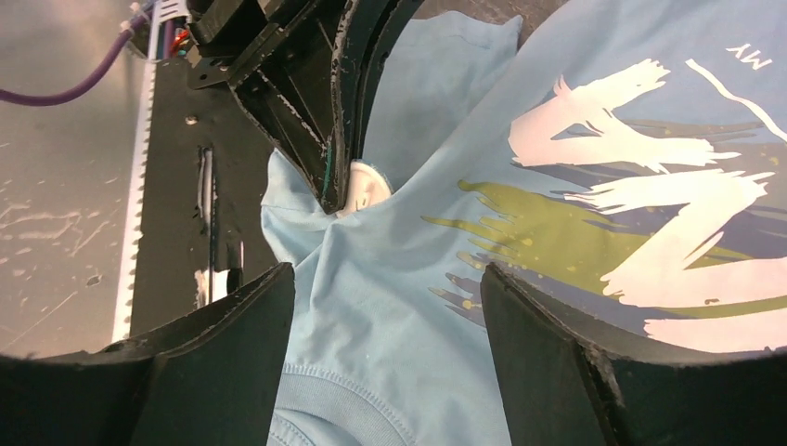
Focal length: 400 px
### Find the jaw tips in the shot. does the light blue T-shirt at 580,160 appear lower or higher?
higher

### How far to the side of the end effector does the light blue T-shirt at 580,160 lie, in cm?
right 11.6

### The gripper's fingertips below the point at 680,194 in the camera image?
yes

